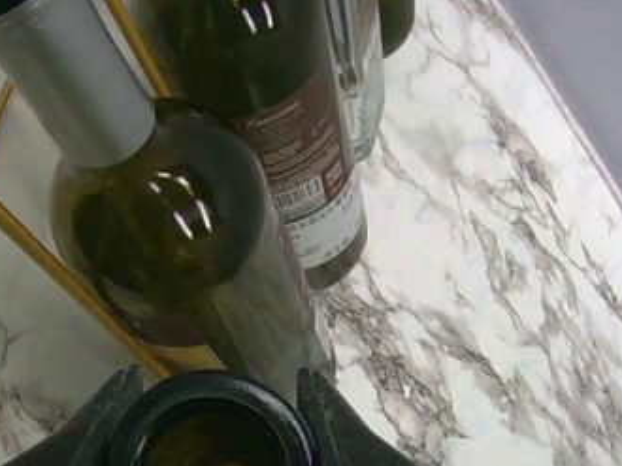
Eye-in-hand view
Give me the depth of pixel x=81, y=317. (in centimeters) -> ~37.4 cm
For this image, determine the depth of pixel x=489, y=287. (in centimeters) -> ~54.4 cm
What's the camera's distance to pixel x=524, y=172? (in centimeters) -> ~60.7 cm
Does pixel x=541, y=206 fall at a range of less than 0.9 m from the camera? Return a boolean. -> True
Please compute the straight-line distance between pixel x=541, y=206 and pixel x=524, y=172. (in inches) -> ~1.2 in
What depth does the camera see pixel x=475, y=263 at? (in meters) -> ~0.544 m
